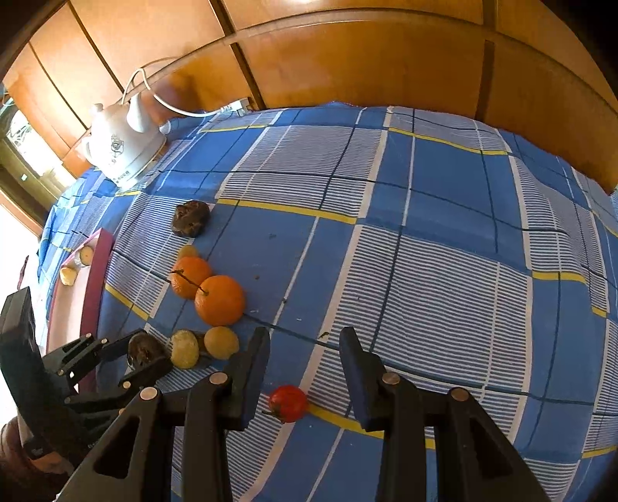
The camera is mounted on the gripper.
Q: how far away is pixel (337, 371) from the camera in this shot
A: 15.5 cm
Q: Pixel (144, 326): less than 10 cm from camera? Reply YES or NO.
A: NO
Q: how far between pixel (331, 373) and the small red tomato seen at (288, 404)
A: 3.9 cm
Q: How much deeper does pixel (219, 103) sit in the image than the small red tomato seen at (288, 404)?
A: 24.7 cm
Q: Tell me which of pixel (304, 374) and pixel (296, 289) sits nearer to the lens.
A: Pixel (304, 374)
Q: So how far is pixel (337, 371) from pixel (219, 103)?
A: 51.3 cm
